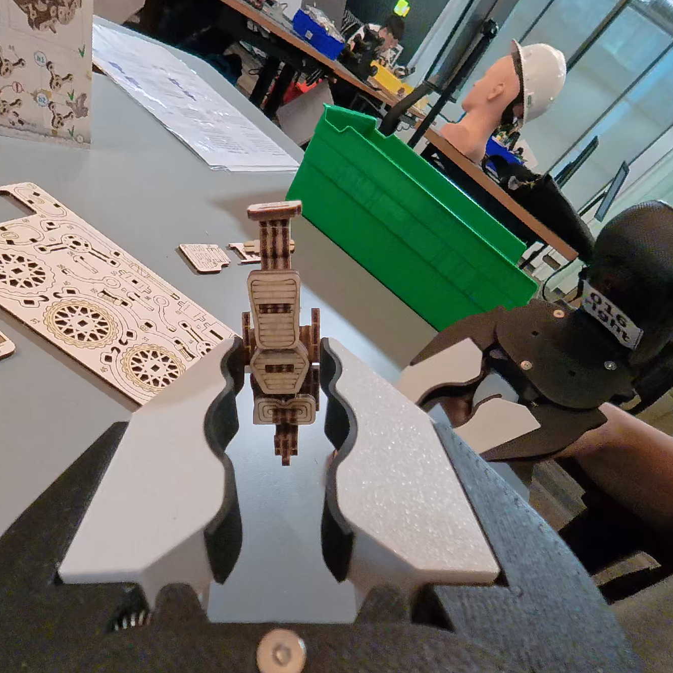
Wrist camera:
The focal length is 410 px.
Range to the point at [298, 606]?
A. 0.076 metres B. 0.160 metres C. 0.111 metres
B. 0.160 metres

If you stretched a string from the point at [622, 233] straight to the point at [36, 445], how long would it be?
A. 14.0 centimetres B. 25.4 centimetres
B. 25.4 centimetres

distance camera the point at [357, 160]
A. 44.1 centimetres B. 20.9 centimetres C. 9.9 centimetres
A. 44.1 centimetres

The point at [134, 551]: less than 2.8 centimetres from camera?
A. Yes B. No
B. No

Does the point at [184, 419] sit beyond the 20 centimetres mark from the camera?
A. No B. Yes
A. No

